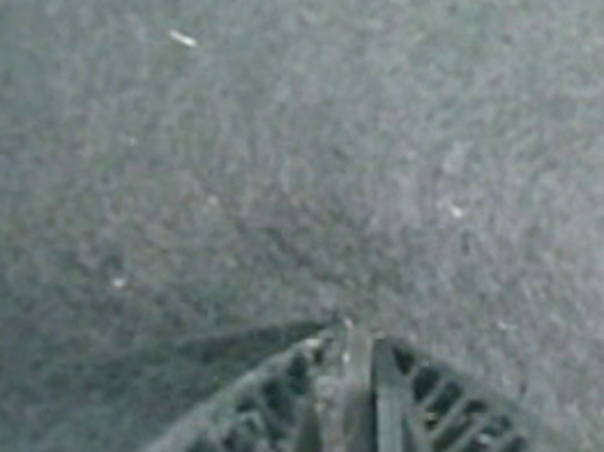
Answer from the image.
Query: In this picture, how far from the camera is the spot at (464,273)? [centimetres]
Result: 15.2 centimeters
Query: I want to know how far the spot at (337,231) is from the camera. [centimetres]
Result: 15.2 centimeters
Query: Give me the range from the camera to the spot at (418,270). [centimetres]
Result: 15.2 centimeters
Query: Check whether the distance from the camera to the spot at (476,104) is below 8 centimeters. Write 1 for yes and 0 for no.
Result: 0
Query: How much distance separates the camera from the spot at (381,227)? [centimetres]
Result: 15.2 centimeters
